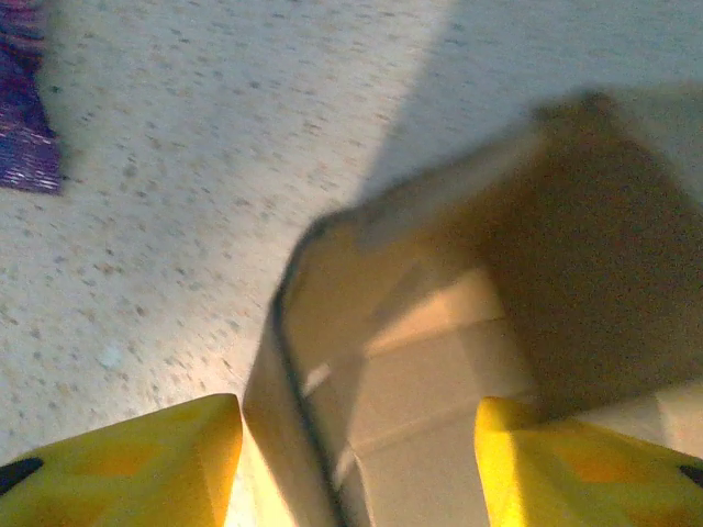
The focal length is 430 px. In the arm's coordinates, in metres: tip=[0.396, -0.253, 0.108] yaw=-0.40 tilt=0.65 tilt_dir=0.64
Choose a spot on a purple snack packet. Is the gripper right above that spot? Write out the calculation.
Purple snack packet: pixel (28, 139)
Going straight down, the gripper lands at: (279, 361)
Error right in the image ≈ -0.090 m
Error up in the image ≈ 0.080 m
Image right, in the arm's axes = (cos(yaw), sin(yaw)) = (cos(-0.40), sin(-0.40)) = (0.921, -0.389)
Image up, in the arm's axes = (-sin(yaw), cos(yaw)) = (0.389, 0.921)
Move = error right × image right + error up × image up = -0.090 × (0.921, -0.389) + 0.080 × (0.389, 0.921) = (-0.052, 0.109) m
New position = tip + move = (0.396, -0.253) + (-0.052, 0.109) = (0.344, -0.144) m
Distance to move = √((-0.052)² + 0.109²) = 0.121 m
Lined up (within 0.02 m)? 0.121 ≥ 0.02, so no
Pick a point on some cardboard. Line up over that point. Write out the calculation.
Cardboard: pixel (379, 351)
Going straight down, the gripper lands at: (279, 361)
Error right in the image ≈ 0.043 m
Error up in the image ≈ 0.003 m
Image right, in the arm's axes = (cos(yaw), sin(yaw)) = (cos(-0.40), sin(-0.40)) = (0.921, -0.389)
Image up, in the arm's axes = (-sin(yaw), cos(yaw)) = (0.389, 0.921)
Move = error right × image right + error up × image up = 0.043 × (0.921, -0.389) + 0.003 × (0.389, 0.921) = (0.041, -0.014) m
New position = tip + move = (0.396, -0.253) + (0.041, -0.014) = (0.437, -0.267) m
Distance to move = √(0.041² + (-0.014)²) = 0.043 m
Lined up before moving (within 0.02 m)? 0.043 ≥ 0.02, so no
